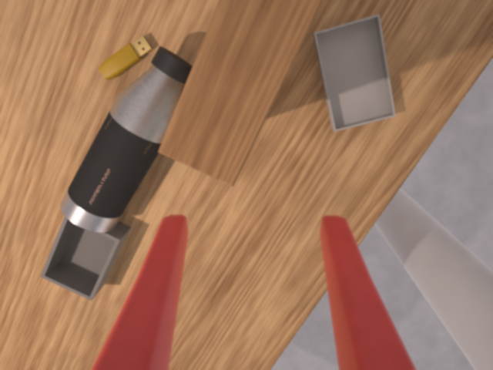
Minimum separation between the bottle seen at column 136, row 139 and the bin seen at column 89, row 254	5 mm
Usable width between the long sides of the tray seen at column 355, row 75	46 mm
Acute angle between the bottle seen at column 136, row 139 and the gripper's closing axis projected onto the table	57°
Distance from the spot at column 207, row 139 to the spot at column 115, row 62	198 mm
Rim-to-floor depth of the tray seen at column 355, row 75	9 mm
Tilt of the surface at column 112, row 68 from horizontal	1°
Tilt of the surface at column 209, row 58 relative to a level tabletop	0°
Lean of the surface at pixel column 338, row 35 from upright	90°
